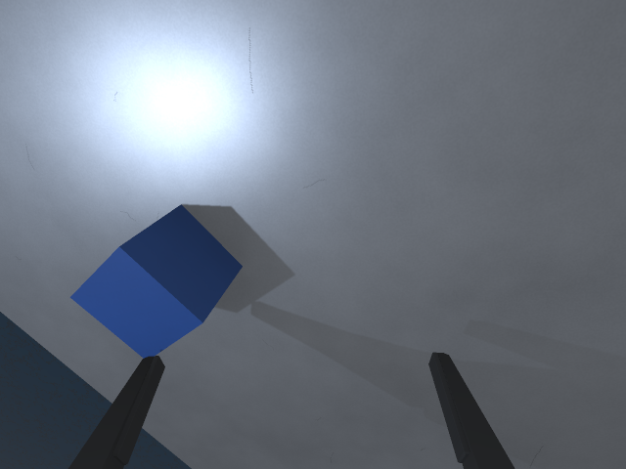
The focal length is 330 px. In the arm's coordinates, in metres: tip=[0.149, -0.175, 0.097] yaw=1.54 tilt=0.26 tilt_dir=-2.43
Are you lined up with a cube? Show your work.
Cube: pixel (159, 283)
Spot straight below the gripper: (310, 306)
Offset right in the picture ≈ -0.044 m
Offset up in the picture ≈ 0.036 m
Picture right, in the arm's axes = (cos(yaw), sin(yaw)) = (cos(1.54), sin(1.54)) = (0.031, 1.000)
Picture up, in the arm's axes = (-sin(yaw), cos(yaw)) = (-1.000, 0.031)
Move = offset right * picture right + offset up * picture up = -0.044 * (0.031, 1.000) + 0.036 * (-1.000, 0.031) = (-0.037, -0.043) m
Goal = tip + move = (0.149, -0.175) + (-0.037, -0.043) = (0.112, -0.218) m
Length of the move = sqrt((-0.037)^2 + (-0.043)^2) = 0.057 m
Lined up (within 0.02 m)? 0.057 >= 0.02, so no
